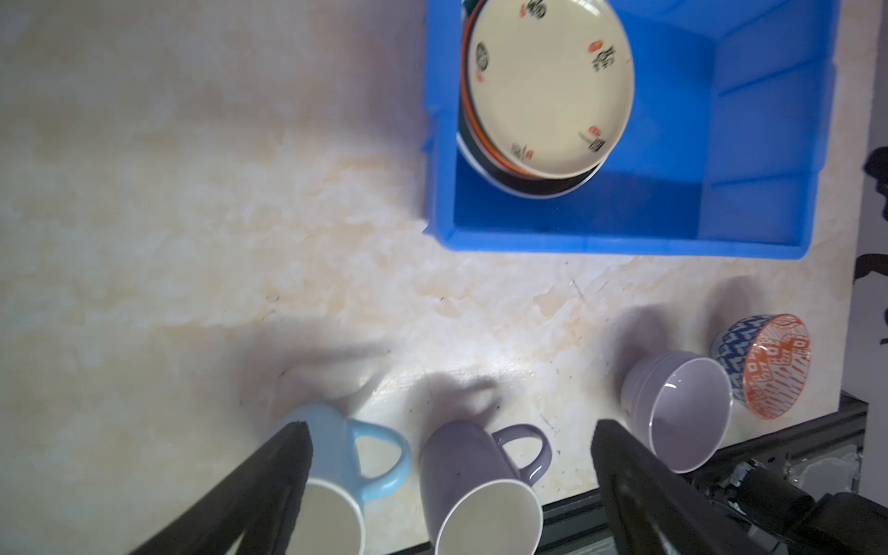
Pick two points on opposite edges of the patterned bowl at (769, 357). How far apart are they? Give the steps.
True size ≈ 12.1 cm
Edge pixels: (744, 318), (793, 403)
Size in the image = √((793 − 744)² + (403 − 318)²) = 98 px
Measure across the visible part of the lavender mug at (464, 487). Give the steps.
True size ≈ 9.1 cm
Edge pixels: (420, 487), (531, 487)
Size in the image = 531 − 420 = 111 px
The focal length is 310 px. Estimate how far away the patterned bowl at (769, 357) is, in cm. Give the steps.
Depth = focal length × true size / size in the image = 310 × 12.1 / 98 = 38.3 cm
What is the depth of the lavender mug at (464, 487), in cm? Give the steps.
Depth = focal length × true size / size in the image = 310 × 9.1 / 111 = 25.4 cm
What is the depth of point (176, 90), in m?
0.221
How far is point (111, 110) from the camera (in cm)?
21.1
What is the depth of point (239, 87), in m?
0.231
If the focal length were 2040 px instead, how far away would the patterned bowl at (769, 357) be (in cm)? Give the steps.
Depth = focal length × true size / size in the image = 2040 × 12.1 / 98 = 251.9 cm
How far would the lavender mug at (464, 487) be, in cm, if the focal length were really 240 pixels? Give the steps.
Depth = focal length × true size / size in the image = 240 × 9.1 / 111 = 19.7 cm
